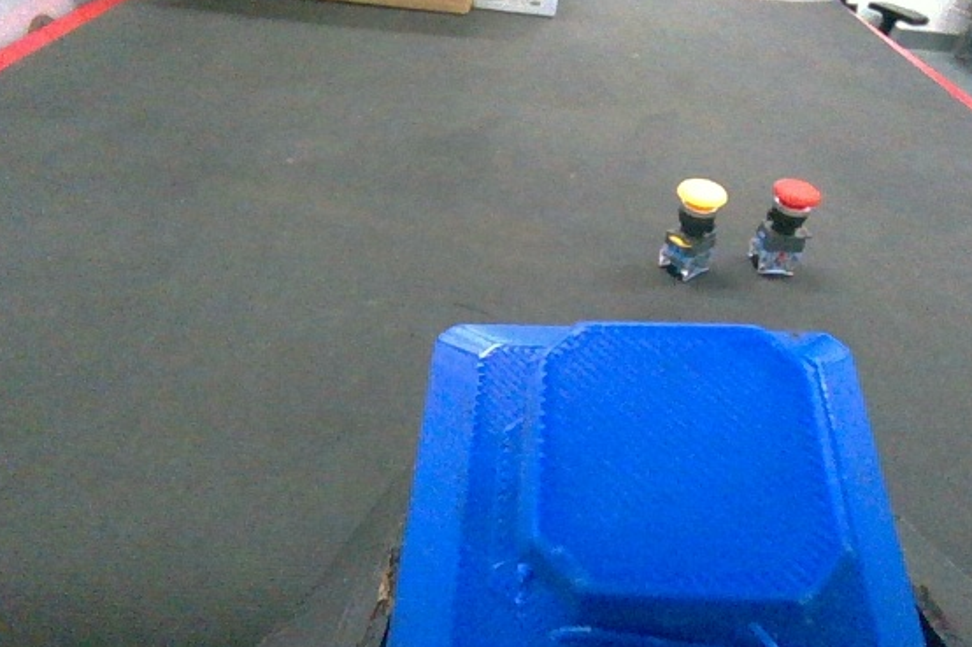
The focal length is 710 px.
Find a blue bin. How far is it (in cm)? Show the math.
Location: (651, 526)
Opposite edges: (409, 518), (890, 518)
Size in pixels = 890 - 409 = 481 px
Actual size ~ 4.7 cm
Depth = focal length * actual size / size in pixels = 710 * 4.7 / 481 = 6.9 cm
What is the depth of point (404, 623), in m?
0.063
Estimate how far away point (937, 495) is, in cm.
43.9
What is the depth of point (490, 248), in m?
0.608
